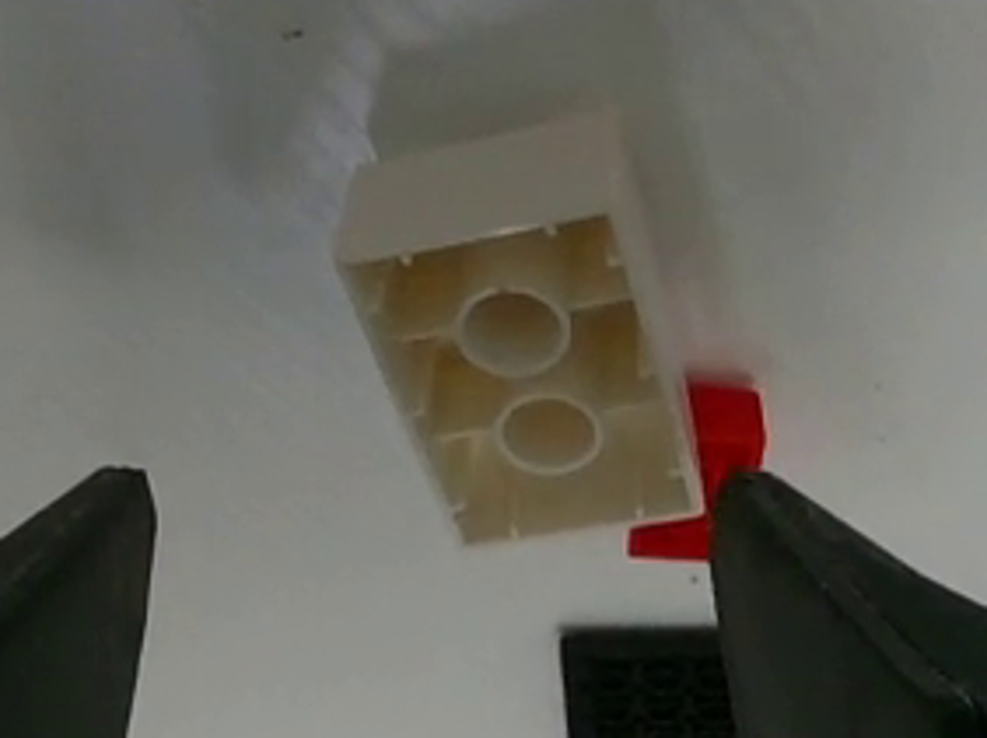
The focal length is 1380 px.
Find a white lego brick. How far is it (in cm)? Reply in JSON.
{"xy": [491, 257], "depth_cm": 15.0}
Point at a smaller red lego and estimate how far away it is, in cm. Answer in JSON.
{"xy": [726, 407], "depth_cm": 18.1}
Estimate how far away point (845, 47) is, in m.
0.153
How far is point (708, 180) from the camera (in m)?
0.164
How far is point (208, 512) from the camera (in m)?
0.207
